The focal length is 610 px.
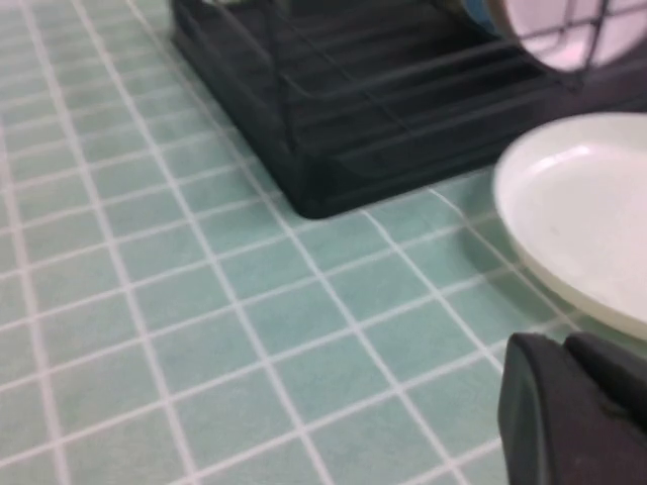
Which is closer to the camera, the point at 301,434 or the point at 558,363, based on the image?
the point at 558,363

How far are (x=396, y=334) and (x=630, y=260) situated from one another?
0.409 feet

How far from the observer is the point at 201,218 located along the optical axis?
37.3cm

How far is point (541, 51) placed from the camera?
409mm

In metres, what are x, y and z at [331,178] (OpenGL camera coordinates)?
(0.008, 0.043, -0.361)

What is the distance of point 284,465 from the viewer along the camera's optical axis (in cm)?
24.2

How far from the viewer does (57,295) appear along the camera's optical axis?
32.9cm

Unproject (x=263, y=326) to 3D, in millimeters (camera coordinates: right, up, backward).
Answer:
(-27, -38, -303)

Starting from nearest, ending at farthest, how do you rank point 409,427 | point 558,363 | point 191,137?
point 558,363 → point 409,427 → point 191,137

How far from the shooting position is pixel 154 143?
0.443 metres

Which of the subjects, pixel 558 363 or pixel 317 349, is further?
pixel 317 349

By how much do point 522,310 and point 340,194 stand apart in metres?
0.127

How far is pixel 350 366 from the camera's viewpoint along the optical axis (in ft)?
0.912

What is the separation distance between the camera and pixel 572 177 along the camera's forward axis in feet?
1.207

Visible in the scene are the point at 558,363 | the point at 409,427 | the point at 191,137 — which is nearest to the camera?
the point at 558,363

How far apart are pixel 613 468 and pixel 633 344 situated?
0.234 m

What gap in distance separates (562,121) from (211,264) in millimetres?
226

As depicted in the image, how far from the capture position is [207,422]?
10.31 inches

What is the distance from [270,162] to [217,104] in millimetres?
114

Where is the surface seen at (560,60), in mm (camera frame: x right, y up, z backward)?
(162, 127, -411)

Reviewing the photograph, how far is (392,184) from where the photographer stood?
373 mm

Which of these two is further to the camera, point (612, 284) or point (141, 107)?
point (141, 107)

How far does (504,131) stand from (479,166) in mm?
30
